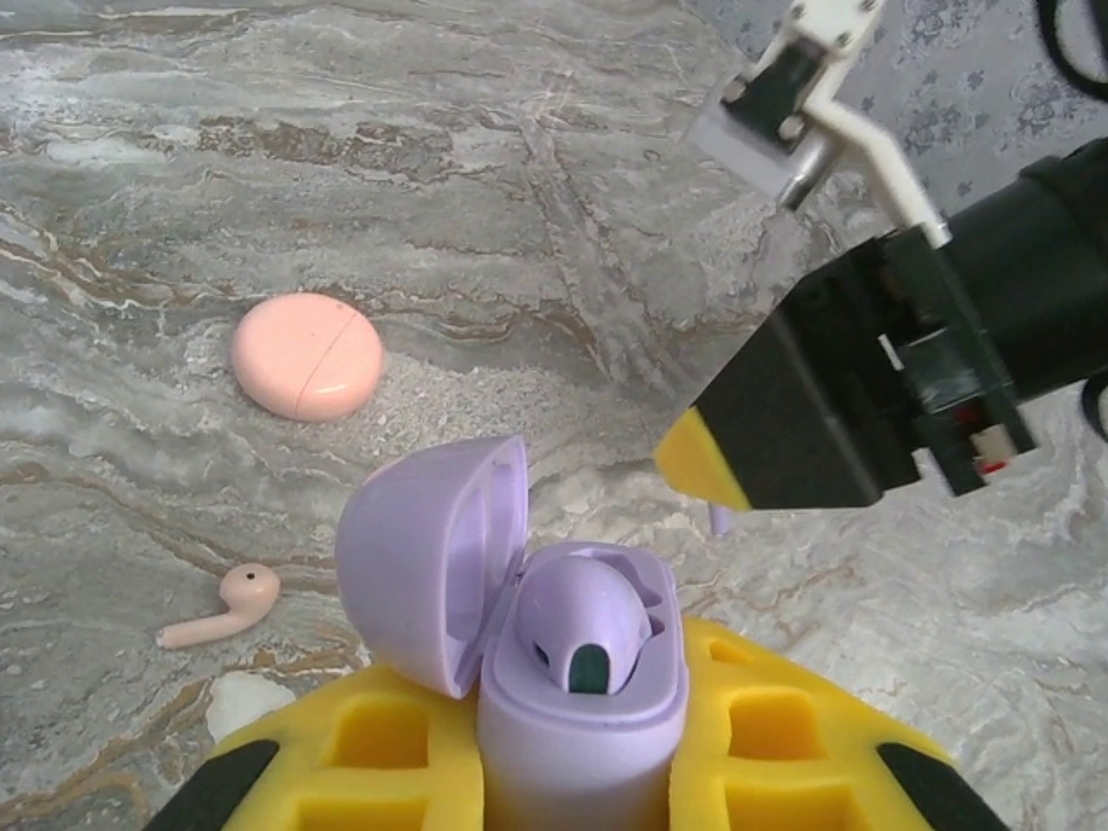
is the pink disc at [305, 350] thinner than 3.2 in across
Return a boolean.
true

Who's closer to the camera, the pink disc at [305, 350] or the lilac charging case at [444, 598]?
the lilac charging case

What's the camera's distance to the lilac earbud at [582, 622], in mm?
approx. 61 mm

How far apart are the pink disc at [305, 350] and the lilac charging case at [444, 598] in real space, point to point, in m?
approx. 0.187 m

